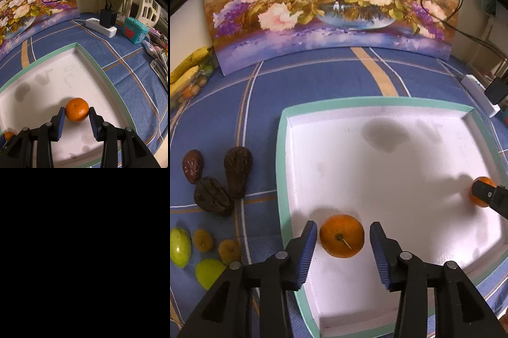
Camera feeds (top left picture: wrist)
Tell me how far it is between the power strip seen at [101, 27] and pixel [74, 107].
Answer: About 10.2 in
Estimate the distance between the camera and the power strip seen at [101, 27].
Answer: About 8.5 in
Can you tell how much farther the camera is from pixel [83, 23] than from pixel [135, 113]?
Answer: About 5.1 in
